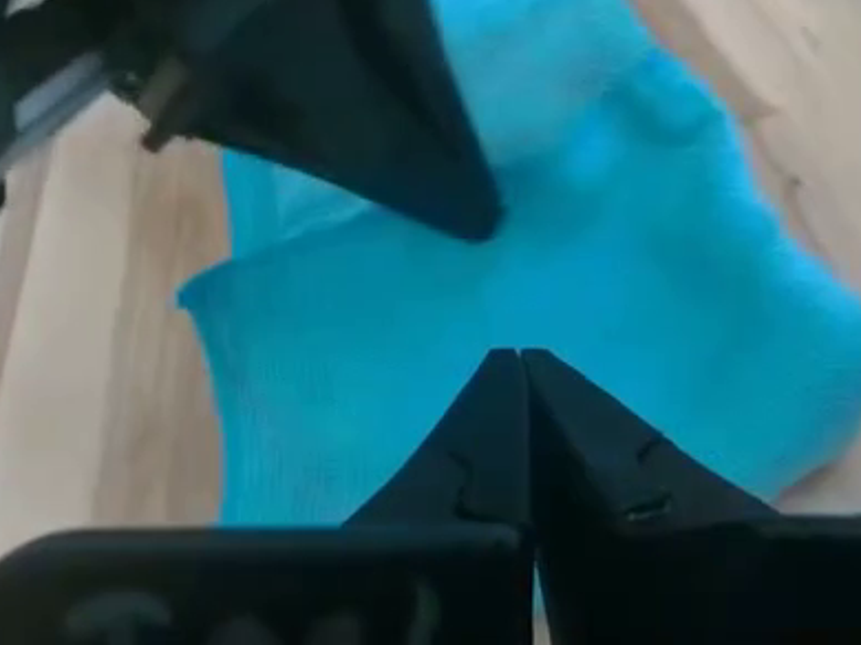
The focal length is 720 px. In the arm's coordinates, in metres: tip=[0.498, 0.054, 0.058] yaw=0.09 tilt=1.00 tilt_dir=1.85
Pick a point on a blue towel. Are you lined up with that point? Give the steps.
Blue towel: pixel (643, 272)
Where the gripper would land, going straight down: (575, 501)
Error right in the picture ≈ 0.024 m
Error up in the picture ≈ 0.050 m
Picture right, in the arm's axes = (cos(yaw), sin(yaw)) = (cos(0.09), sin(0.09)) = (0.996, 0.090)
Picture up, in the arm's axes = (-sin(yaw), cos(yaw)) = (-0.090, 0.996)
Move = error right * picture right + error up * picture up = 0.024 * (0.996, 0.090) + 0.050 * (-0.090, 0.996) = (0.019, 0.052) m
Target = tip + move = (0.498, 0.054) + (0.019, 0.052) = (0.517, 0.106) m
Distance to move = sqrt(0.019^2 + 0.052^2) = 0.055 m
Lined up (within 0.02 m)? 0.055 >= 0.02, so no
